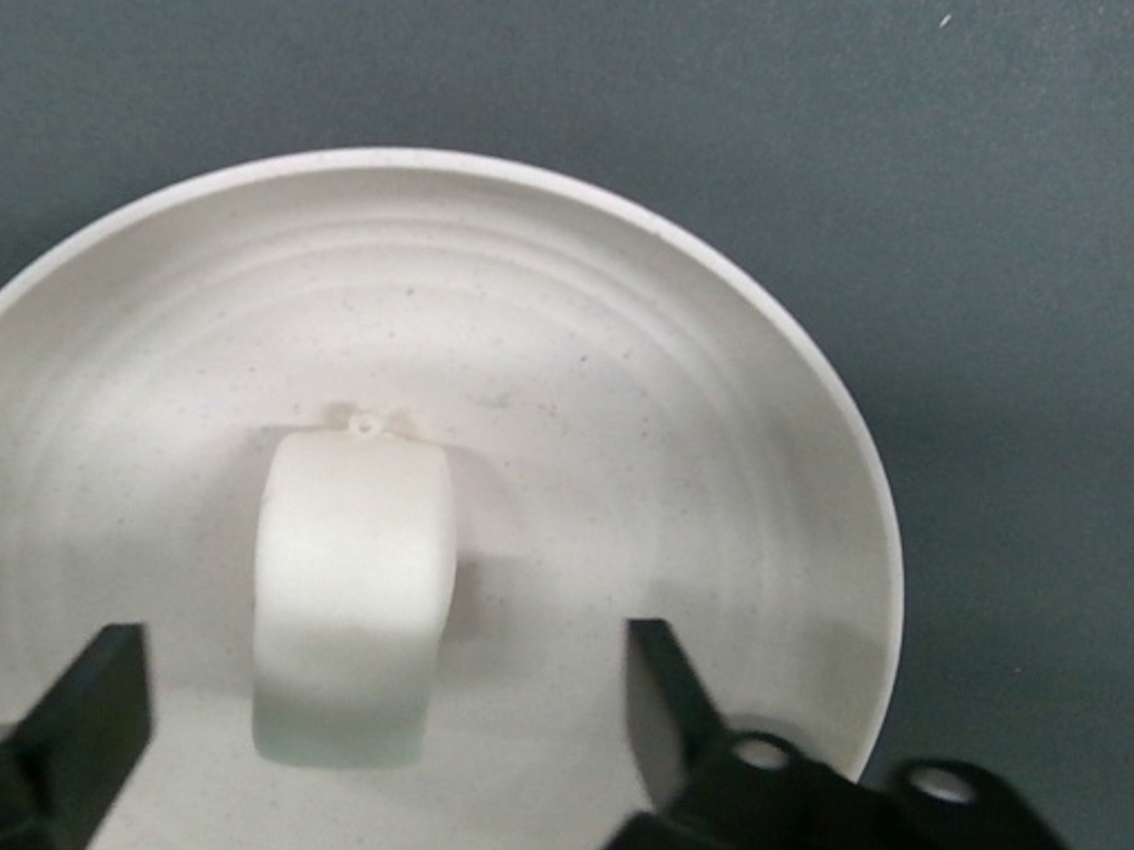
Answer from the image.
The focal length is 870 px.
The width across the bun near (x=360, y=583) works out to 3.5 cm.
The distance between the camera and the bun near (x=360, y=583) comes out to 15.2 cm.
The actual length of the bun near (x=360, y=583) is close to 6.2 cm.
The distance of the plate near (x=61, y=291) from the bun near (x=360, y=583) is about 7.4 cm.
